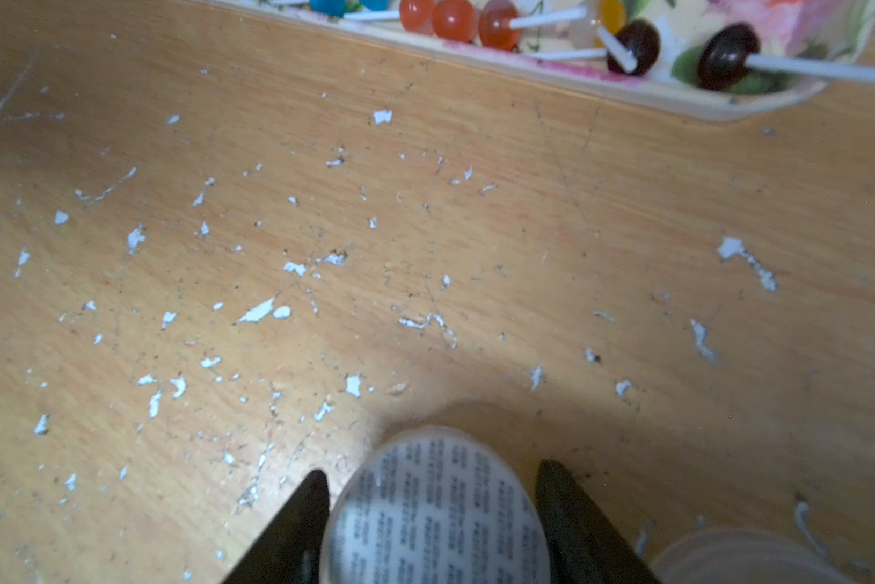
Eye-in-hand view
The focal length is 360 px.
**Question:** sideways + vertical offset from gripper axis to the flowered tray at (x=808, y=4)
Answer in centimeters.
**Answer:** Move the gripper 10.6 centimeters to the right and 10.8 centimeters up.

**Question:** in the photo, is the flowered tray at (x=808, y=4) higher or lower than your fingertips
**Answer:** The flowered tray at (x=808, y=4) is higher in the photo.

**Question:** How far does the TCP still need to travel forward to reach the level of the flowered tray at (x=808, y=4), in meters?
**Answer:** Approximately 0.061 meters.

